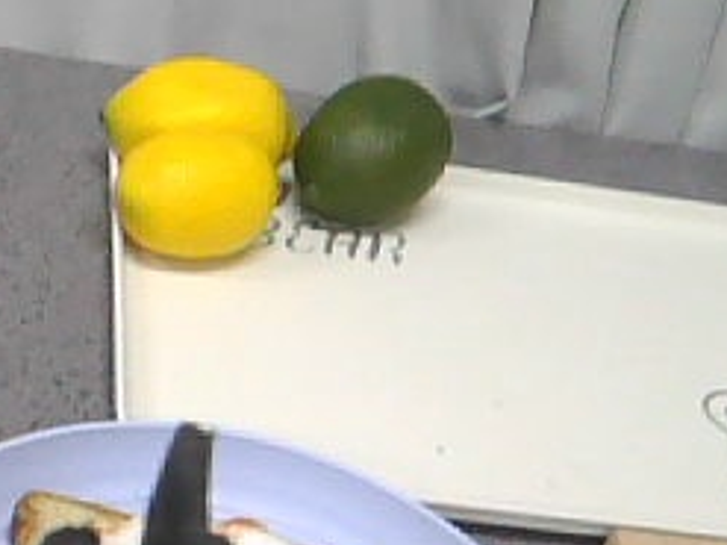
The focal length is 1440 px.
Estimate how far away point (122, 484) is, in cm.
47.8
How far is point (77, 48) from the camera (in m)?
0.807
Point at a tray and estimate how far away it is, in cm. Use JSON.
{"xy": [545, 354], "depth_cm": 62.8}
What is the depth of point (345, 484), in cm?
48.6
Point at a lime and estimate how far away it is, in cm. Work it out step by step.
Location: (375, 142)
Edges: (311, 210), (430, 92)
Span in pixels = sqrt((430 - 311)^2 + (210 - 92)^2) = 168 px
True span ≈ 7.8 cm
Distance from the camera = focal length * true span / span in pixels = 1440 * 7.8 / 168 = 66.9 cm
